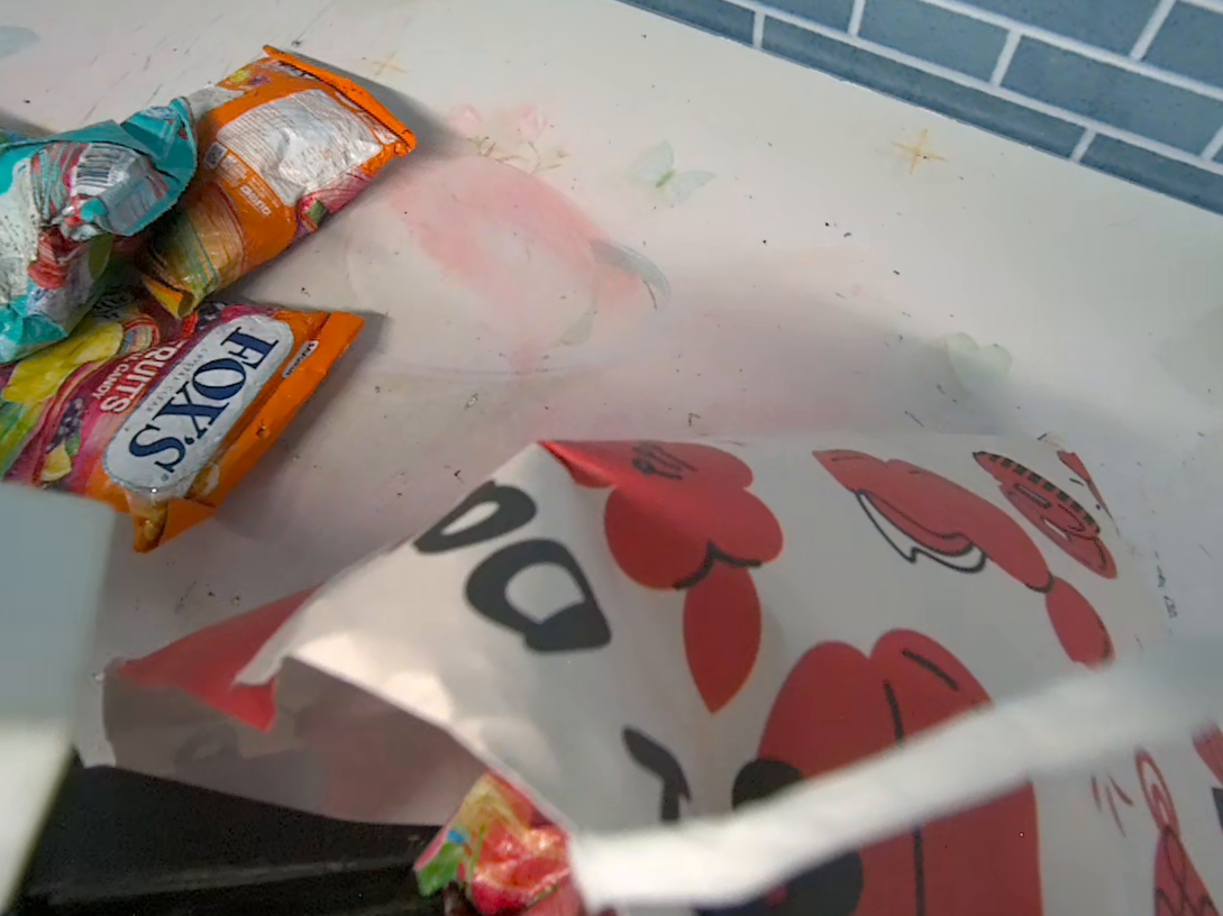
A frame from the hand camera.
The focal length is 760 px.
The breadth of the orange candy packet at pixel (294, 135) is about 5.1 inches.
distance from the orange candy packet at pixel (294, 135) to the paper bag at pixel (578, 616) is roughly 15.2 inches
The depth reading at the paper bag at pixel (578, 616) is 3.6 inches.
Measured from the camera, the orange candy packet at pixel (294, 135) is 15.2 inches away.
